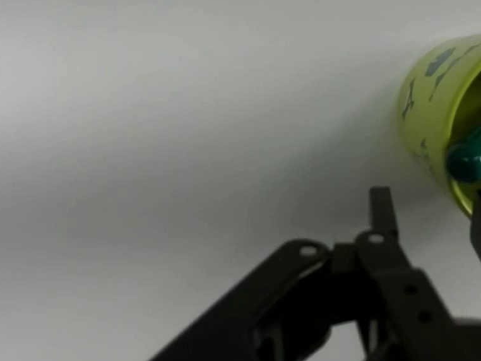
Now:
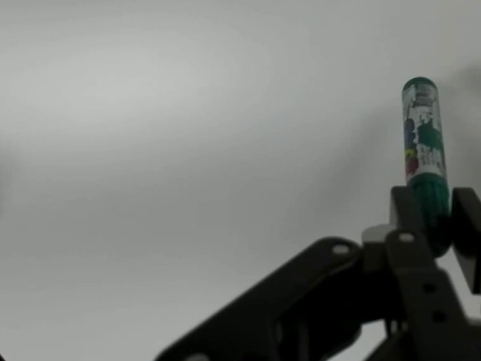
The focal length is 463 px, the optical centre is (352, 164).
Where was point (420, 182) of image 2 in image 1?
moved
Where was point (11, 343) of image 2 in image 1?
out of view
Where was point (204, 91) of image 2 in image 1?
out of view
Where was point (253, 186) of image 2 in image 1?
out of view
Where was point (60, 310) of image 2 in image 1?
out of view
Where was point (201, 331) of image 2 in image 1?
on the gripper
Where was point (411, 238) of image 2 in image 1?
on the gripper
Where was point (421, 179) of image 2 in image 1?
moved
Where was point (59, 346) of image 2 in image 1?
out of view
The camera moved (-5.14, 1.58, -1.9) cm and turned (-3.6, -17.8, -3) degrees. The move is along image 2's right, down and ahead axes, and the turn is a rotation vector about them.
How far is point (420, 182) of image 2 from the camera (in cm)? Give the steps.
In image 1: it moved, so can't triangulate
Estimated depth ~ 17.7 cm
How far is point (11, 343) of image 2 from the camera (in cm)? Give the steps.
In image 1: out of view, so can't triangulate
Estimated depth ~ 43.2 cm
